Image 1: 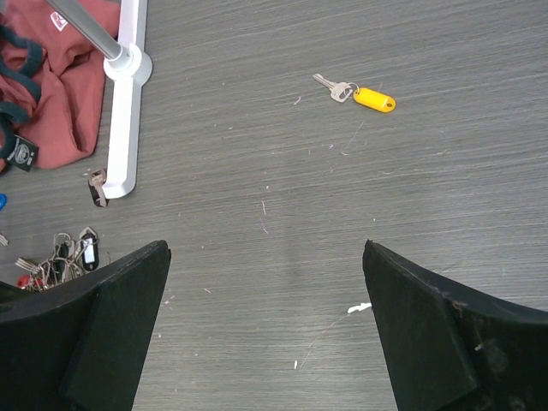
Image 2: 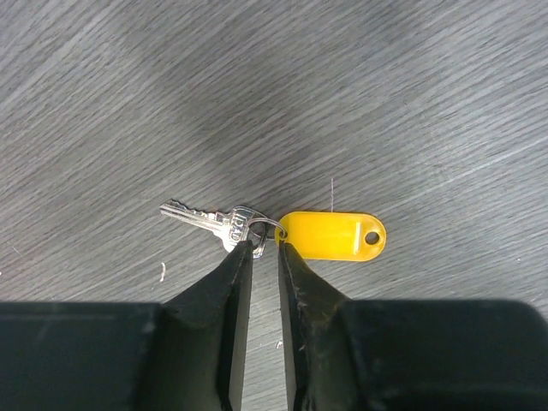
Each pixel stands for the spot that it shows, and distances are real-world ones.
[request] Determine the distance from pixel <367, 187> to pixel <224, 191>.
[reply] 6.3 cm
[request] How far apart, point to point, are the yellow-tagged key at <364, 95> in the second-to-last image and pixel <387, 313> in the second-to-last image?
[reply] 32.0 cm
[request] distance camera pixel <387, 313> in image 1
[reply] 11.9 cm
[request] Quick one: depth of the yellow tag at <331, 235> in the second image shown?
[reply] 14.8 cm
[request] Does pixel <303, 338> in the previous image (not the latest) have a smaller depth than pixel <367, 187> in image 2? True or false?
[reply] false
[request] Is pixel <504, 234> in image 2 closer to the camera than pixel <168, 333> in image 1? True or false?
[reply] true
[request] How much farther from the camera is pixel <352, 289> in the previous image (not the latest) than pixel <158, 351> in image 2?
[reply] 31.4 cm
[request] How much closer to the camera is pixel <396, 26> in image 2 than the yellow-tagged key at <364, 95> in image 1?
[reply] 26.3 cm
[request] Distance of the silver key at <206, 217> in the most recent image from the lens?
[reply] 15.8 cm
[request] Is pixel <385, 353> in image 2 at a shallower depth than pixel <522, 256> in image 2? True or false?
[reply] true
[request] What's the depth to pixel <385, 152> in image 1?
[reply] 37.1 cm
